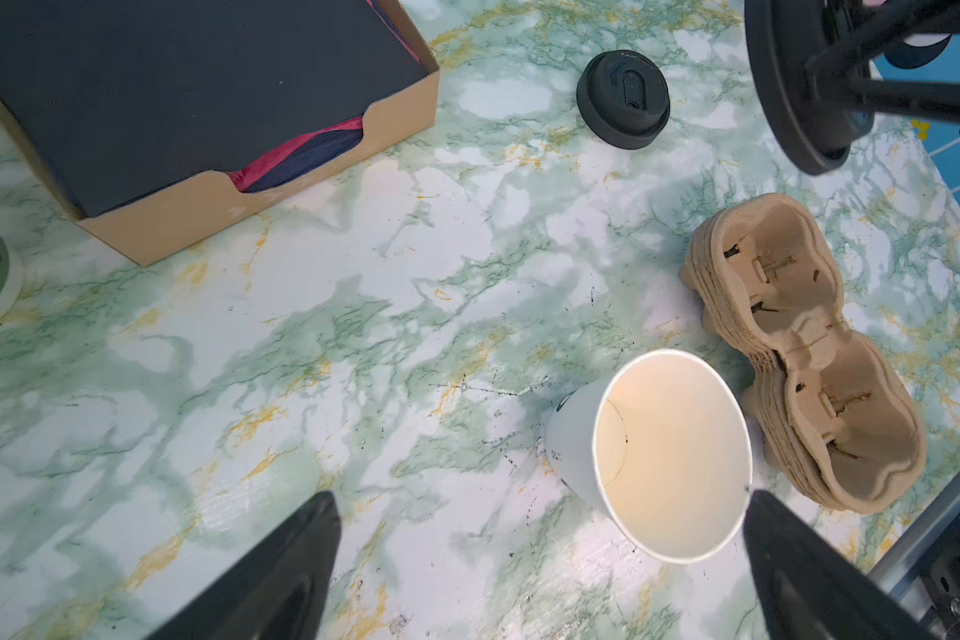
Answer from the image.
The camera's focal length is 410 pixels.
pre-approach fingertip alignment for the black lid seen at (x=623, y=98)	0.08 m right, 0.06 m up
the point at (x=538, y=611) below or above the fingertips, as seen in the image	below
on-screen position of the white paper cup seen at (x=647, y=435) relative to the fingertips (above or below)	above
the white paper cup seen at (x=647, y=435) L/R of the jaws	right
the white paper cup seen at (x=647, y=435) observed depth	0.28 m
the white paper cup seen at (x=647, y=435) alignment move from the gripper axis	0.08 m right, 0.13 m down
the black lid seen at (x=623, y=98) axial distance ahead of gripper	0.33 m
